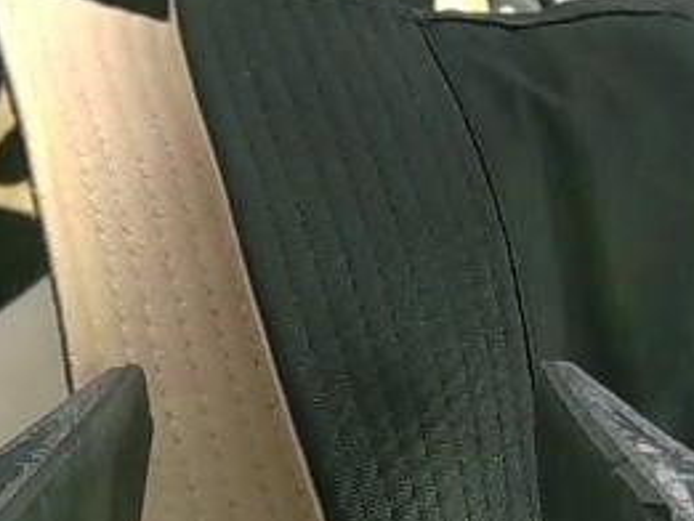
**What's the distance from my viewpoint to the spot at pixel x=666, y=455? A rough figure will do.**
102 mm

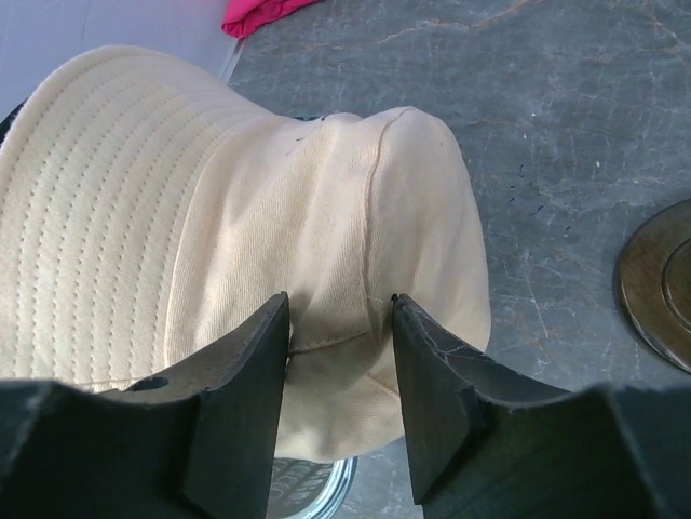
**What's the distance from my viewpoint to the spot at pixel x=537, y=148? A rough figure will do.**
419 mm

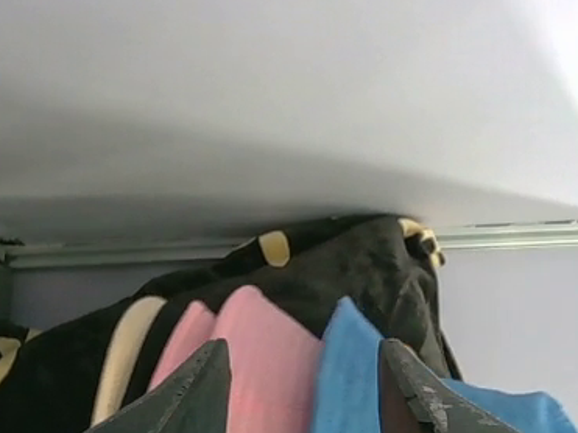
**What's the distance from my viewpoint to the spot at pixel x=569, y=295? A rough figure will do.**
877 mm

